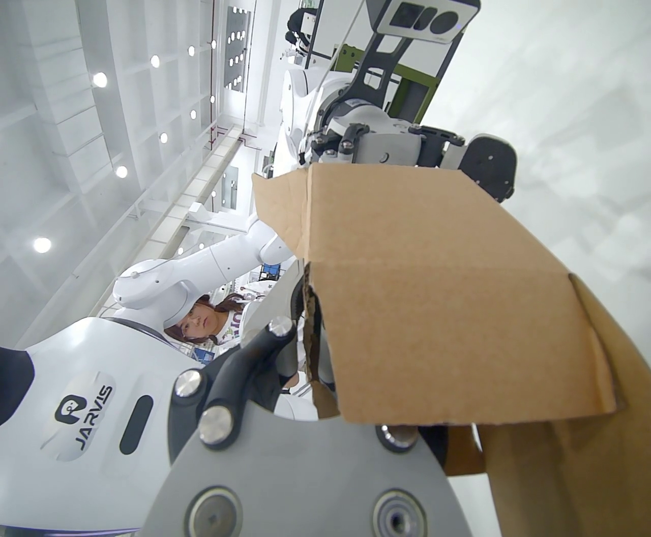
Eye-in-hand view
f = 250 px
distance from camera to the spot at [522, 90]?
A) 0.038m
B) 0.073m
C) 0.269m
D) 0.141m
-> C
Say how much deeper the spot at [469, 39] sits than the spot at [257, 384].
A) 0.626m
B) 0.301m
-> B
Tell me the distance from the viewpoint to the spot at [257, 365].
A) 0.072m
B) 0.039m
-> A
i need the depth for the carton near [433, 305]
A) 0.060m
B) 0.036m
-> A
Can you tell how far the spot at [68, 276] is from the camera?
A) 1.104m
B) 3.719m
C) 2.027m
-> B
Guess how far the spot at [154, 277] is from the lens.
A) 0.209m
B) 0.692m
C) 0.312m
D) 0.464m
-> D
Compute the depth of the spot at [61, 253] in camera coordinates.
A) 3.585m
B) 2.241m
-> A
